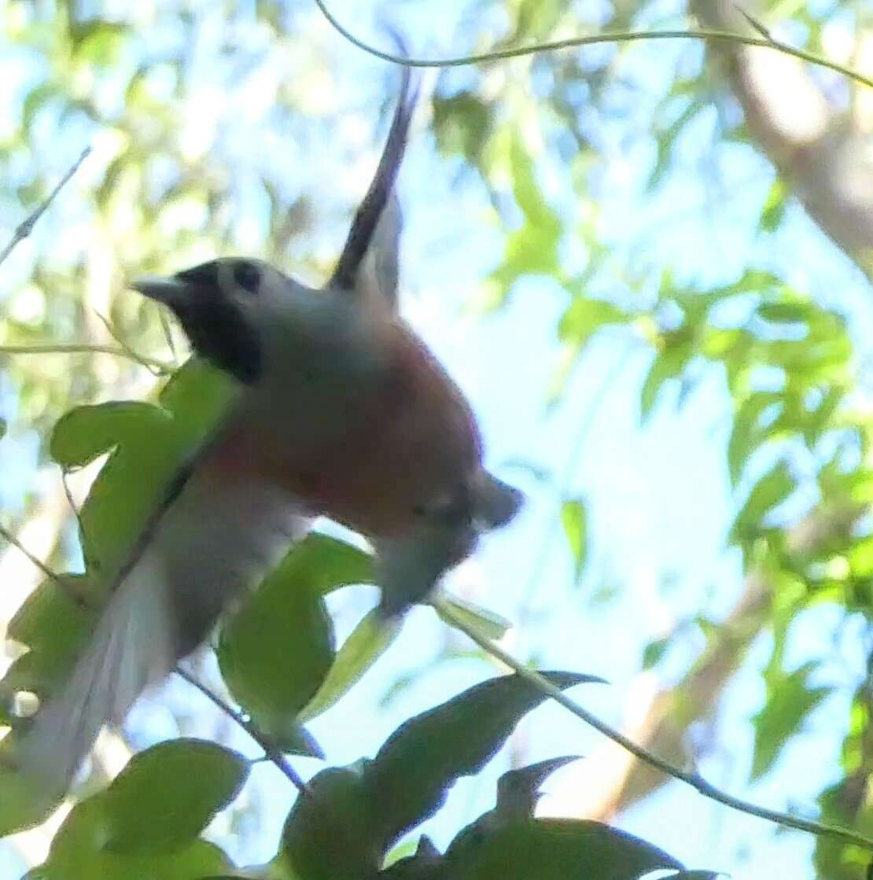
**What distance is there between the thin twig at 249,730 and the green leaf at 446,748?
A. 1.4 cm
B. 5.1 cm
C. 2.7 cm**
B

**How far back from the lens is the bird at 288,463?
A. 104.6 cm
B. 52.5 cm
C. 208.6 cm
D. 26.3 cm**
B

